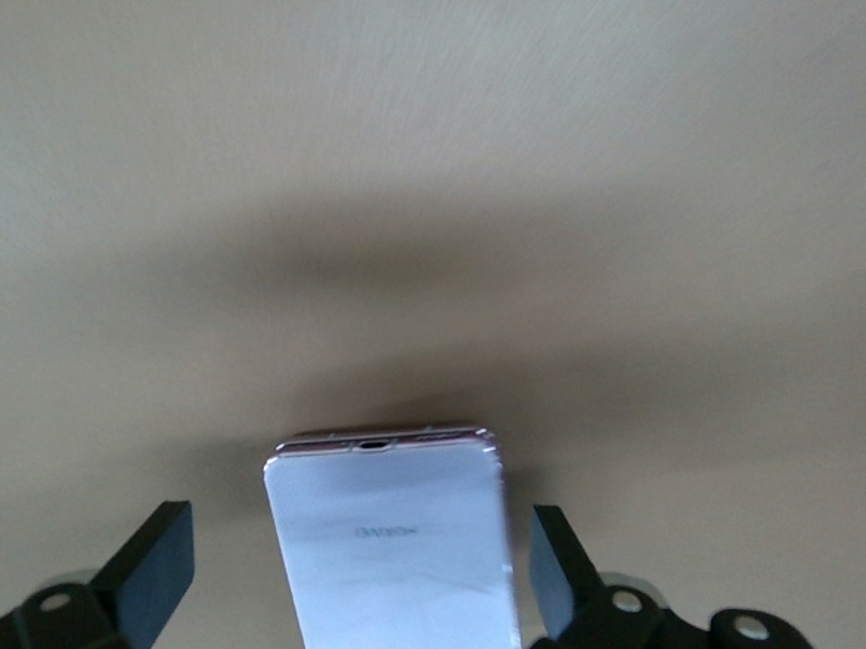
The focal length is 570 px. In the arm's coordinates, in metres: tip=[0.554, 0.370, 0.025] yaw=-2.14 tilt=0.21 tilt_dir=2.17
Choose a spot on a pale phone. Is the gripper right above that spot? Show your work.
Pale phone: pixel (391, 524)
Spot straight below the gripper: (367, 494)
Gap right in the picture ≈ 0.006 m
Gap up in the picture ≈ -0.010 m
Picture right, in the arm's axes = (cos(yaw), sin(yaw)) = (cos(-2.14), sin(-2.14)) = (-0.539, -0.842)
Picture up, in the arm's axes = (-sin(yaw), cos(yaw)) = (0.842, -0.539)
Move = gap right × picture right + gap up × picture up = 0.006 × (-0.539, -0.842) + (-0.010) × (0.842, -0.539) = (-0.012, 0.000) m
Target = tip + move = (0.554, 0.370) + (-0.012, 0.000) = (0.542, 0.370) m
Length of the move = √((-0.012)² + 0.000²) = 0.012 m
Lined up (within 0.02 m)? 0.012 < 0.02, so yes
